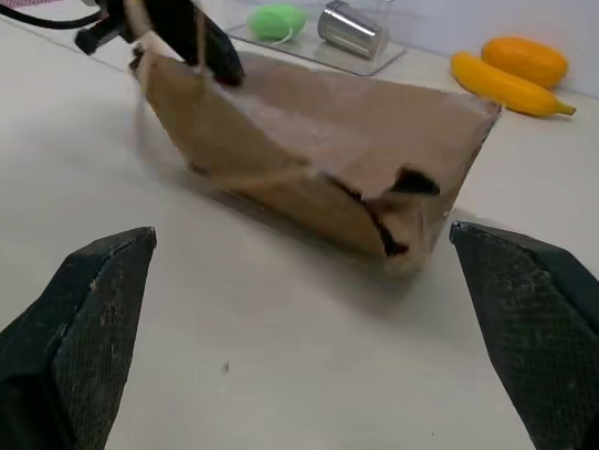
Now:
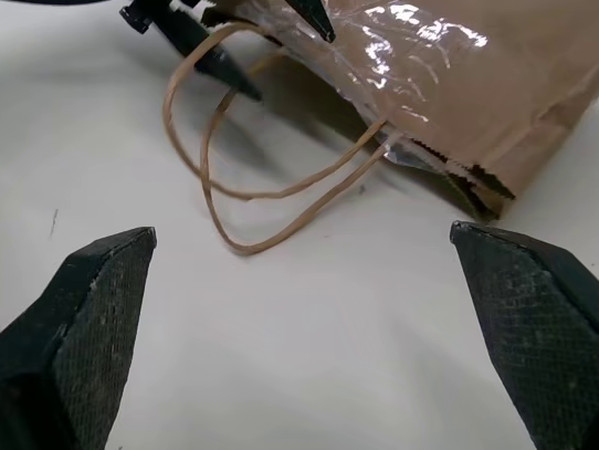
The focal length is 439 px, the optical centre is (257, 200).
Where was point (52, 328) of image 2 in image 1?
on the gripper
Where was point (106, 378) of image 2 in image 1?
on the gripper
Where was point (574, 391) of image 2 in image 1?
on the gripper
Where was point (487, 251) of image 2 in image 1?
on the gripper
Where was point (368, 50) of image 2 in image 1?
moved
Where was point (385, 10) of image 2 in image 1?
moved
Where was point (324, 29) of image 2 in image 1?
moved
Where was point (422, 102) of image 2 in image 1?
moved
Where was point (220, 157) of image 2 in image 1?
hidden
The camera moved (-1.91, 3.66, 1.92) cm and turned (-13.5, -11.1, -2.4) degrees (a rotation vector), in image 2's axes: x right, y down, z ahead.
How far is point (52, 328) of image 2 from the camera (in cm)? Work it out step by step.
In image 1: it moves with the camera, so can't triangulate
Depth by eye ≈ 6.1 cm
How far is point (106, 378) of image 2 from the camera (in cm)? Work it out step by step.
In image 1: it moves with the camera, so can't triangulate
Depth by eye ≈ 7.3 cm
